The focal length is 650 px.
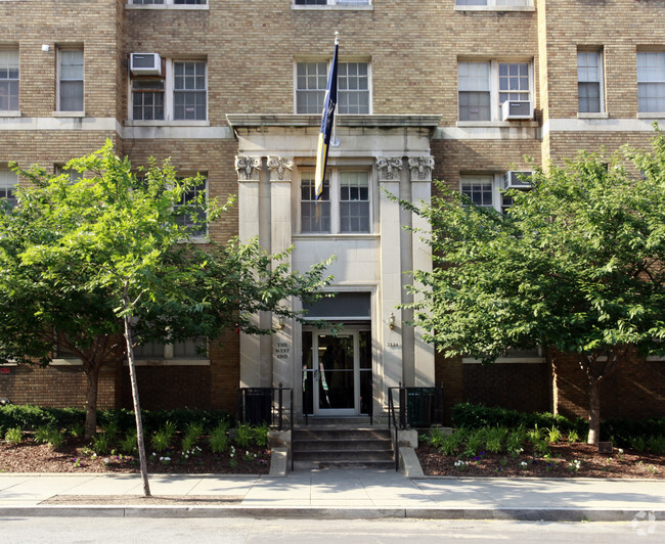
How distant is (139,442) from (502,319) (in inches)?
283

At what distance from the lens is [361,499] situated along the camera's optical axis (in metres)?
10.9

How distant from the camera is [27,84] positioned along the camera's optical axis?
56.4ft

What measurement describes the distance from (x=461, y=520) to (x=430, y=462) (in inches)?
142

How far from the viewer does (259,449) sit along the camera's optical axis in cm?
1423

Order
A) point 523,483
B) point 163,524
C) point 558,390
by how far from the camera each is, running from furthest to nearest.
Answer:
point 558,390 → point 523,483 → point 163,524

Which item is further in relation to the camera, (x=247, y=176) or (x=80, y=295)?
(x=247, y=176)

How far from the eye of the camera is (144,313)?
12891mm

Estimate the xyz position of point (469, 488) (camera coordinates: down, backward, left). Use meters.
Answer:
(3.91, -11.78, -2.47)

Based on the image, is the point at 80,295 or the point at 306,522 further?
the point at 80,295

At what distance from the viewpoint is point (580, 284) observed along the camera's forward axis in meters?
13.3

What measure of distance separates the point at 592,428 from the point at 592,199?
5.45m

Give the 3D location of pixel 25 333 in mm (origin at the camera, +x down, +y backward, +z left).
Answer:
(1281, -13492, 6361)

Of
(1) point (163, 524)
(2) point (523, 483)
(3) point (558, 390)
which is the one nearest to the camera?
(1) point (163, 524)

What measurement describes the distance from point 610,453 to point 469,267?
524 centimetres

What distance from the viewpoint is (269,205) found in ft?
55.9

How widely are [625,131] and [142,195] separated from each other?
12.9 meters

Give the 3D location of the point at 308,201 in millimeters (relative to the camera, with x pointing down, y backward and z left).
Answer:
(-1867, -17375, 641)

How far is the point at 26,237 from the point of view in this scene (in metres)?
12.2

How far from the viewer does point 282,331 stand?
1653 centimetres

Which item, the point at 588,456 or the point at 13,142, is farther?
the point at 13,142

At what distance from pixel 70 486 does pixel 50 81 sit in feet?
35.4

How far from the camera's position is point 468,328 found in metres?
13.9
